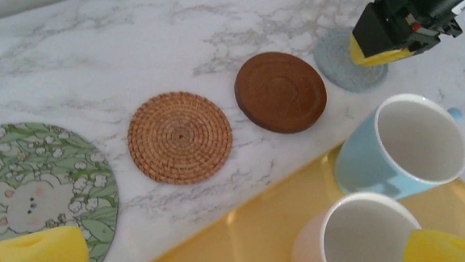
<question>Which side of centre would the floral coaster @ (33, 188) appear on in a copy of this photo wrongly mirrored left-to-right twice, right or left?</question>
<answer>left</answer>
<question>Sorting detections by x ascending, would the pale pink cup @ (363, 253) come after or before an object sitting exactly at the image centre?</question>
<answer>after</answer>
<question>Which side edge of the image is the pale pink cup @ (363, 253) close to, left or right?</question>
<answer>right</answer>
